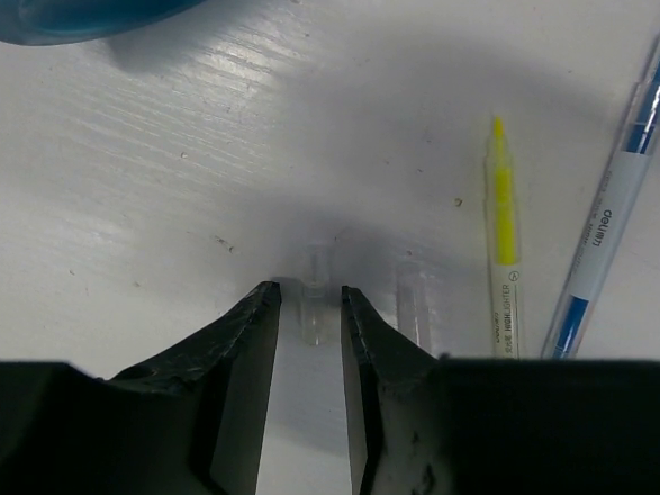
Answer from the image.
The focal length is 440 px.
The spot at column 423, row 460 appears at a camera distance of 43 mm.
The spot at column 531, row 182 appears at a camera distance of 140 mm.
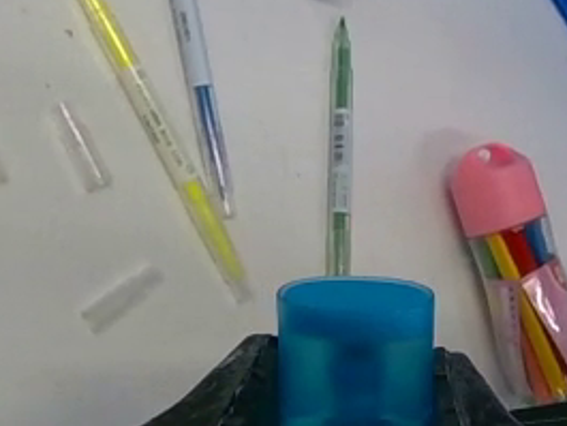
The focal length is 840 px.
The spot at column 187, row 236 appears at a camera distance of 340 mm.
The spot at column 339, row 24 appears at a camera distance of 399 mm.
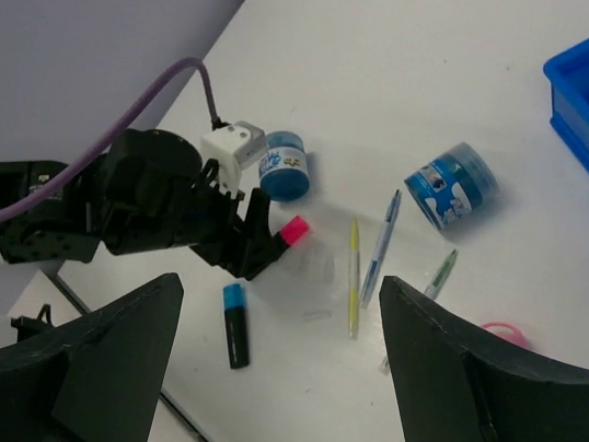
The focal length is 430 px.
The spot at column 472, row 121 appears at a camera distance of 500 mm.
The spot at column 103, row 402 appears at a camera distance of 92 mm.
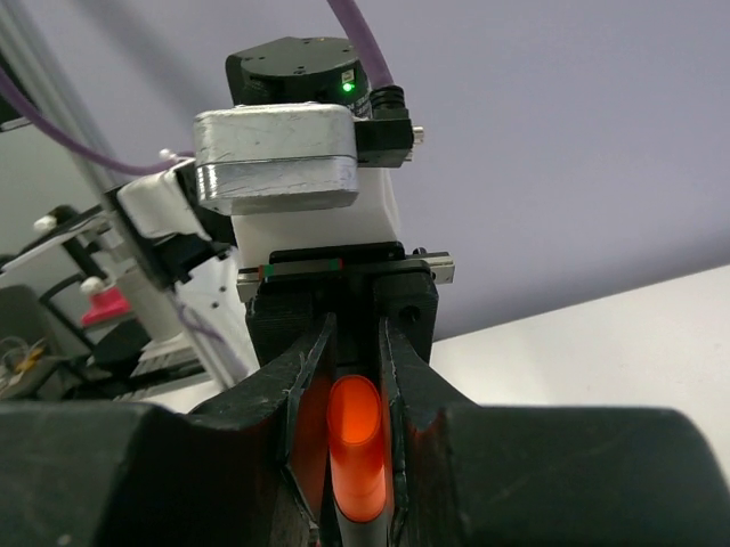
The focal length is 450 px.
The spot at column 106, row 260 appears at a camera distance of 1007 mm.
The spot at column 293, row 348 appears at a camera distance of 112 mm.
